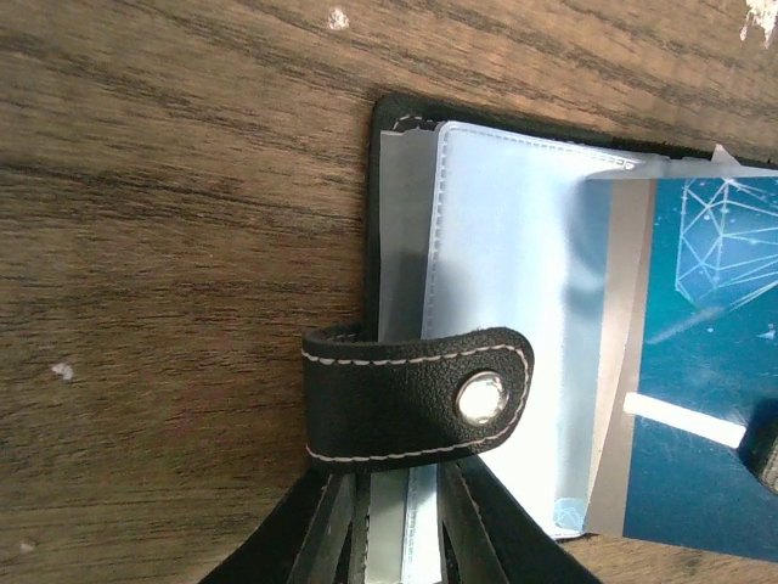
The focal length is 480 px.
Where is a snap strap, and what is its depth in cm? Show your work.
Position in the image: (417, 402)
Edge pixels: (305, 398), (525, 398)
Apparent size = 525 − 305 = 220 px
Physical size ≈ 3.6 cm
Distance from the camera = focal length × physical size / apparent size = 480 × 3.6 / 220 = 7.9 cm
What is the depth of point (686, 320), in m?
0.103
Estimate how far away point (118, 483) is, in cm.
8.0
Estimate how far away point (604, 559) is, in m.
0.140
